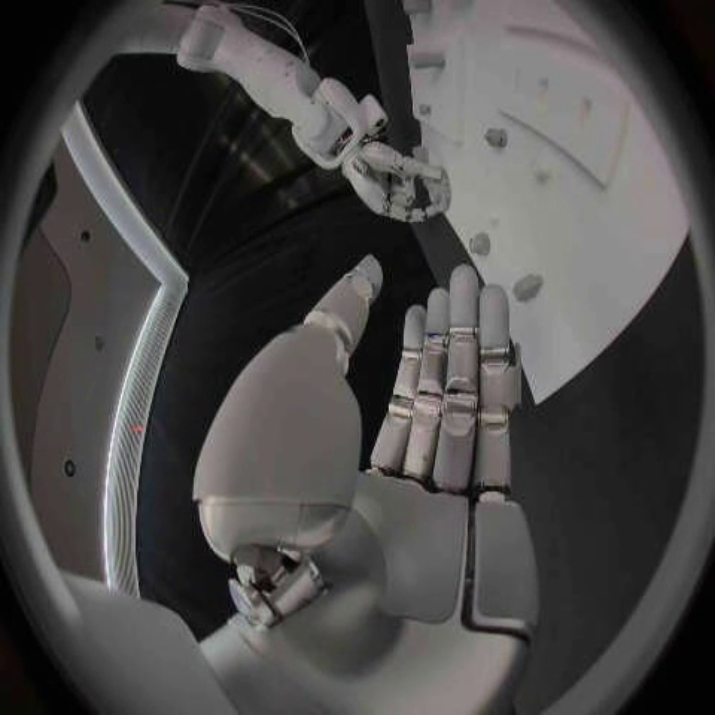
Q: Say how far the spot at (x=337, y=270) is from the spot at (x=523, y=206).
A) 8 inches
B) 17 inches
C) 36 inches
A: C) 36 inches
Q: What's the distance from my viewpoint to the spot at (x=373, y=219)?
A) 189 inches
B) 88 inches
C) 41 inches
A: C) 41 inches
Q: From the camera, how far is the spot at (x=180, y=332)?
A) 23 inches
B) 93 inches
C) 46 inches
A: C) 46 inches
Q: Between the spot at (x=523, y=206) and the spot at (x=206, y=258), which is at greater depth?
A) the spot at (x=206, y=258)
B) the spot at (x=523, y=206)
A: A) the spot at (x=206, y=258)
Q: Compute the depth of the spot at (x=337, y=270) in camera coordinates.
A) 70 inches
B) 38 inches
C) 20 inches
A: B) 38 inches
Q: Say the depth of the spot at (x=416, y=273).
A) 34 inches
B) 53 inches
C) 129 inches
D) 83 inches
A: A) 34 inches
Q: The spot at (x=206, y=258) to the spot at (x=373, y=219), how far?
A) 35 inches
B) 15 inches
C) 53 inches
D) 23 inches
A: C) 53 inches
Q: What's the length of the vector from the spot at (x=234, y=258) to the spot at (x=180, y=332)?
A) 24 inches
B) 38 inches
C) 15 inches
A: A) 24 inches
